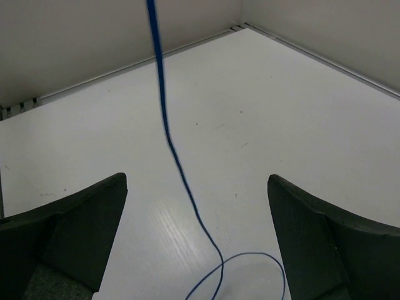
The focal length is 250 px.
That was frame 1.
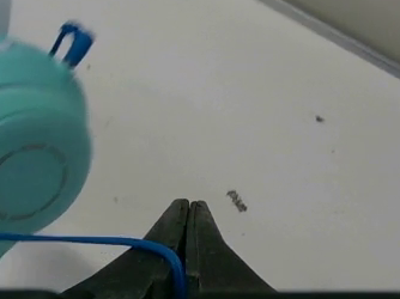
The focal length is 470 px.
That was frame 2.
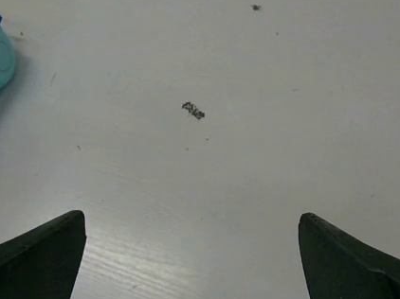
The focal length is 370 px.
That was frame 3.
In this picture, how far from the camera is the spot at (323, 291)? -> Roughly 11.5 cm from the viewpoint.
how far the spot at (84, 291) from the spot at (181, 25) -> 32.5 cm or so.
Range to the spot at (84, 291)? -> 33.6 cm, roughly.
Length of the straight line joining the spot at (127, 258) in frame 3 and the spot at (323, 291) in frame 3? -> I'd say 26.2 cm.
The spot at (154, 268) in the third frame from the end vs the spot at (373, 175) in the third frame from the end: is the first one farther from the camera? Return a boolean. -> False
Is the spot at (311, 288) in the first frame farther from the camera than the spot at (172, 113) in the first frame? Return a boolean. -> False
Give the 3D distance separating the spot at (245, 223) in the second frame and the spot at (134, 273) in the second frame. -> The distance is about 42.5 cm.
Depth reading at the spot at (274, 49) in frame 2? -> Depth: 65.6 cm.
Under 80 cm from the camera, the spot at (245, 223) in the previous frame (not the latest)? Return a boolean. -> True
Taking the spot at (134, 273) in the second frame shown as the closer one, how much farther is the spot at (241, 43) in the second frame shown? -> 56.6 cm more distance.
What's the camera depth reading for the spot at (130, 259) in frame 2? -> Close to 9.5 cm.
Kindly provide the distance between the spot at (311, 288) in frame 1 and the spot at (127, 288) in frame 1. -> They're about 26.7 cm apart.
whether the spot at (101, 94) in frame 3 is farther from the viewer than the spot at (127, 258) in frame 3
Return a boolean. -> True
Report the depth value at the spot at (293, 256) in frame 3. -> About 33.8 cm.
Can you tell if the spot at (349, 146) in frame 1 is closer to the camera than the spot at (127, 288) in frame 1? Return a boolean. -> False
